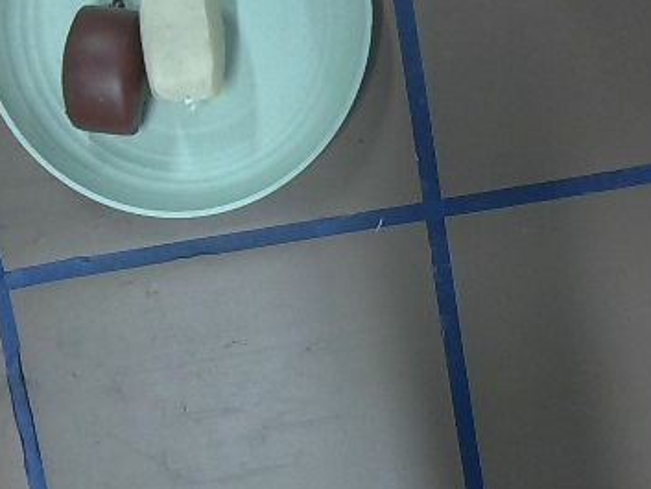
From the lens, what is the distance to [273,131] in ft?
1.483

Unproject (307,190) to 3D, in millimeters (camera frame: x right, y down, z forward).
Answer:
(-10, -29, 460)

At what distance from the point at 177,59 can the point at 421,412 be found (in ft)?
0.747

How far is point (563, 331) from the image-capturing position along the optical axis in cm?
46.4

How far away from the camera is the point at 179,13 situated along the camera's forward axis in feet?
1.333

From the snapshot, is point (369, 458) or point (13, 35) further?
point (369, 458)

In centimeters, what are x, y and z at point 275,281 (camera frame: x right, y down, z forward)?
(-2.7, 2.0, 46.5)

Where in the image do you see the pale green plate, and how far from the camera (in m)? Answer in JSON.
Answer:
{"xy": [284, 78], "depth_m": 0.451}

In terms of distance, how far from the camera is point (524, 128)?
454 mm

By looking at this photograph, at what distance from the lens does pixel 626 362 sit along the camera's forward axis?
46.5 centimetres

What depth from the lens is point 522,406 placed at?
1.539ft

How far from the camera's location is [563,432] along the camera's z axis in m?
0.470

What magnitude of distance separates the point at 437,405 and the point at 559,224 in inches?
4.68

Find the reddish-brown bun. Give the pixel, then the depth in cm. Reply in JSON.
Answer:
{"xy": [104, 69], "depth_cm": 41.4}

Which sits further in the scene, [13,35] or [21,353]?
[21,353]

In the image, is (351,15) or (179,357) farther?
(179,357)

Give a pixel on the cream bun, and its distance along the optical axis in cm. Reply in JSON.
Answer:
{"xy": [185, 35], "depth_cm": 40.9}

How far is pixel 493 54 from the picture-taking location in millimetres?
451

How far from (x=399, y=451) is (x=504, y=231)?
0.135 metres

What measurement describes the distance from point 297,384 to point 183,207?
11.7 cm
